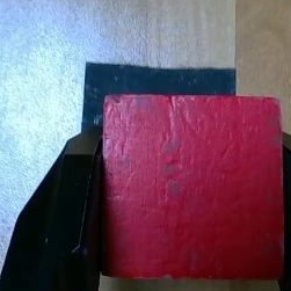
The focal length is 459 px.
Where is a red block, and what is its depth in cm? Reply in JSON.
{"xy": [194, 184], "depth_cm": 10.3}
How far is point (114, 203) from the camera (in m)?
0.103
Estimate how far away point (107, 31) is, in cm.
15.2
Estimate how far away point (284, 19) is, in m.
0.152
